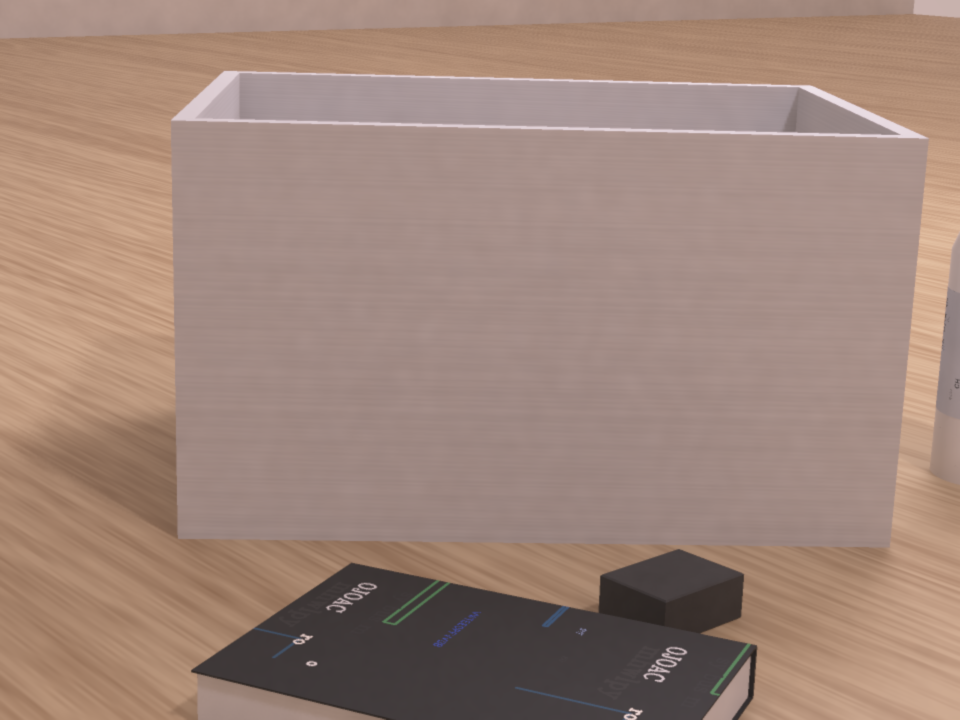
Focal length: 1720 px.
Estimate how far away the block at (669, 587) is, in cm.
83.0
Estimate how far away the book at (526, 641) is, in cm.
73.4
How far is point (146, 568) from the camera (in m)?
0.865
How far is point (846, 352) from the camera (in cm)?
89.6
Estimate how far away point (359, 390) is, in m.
0.890
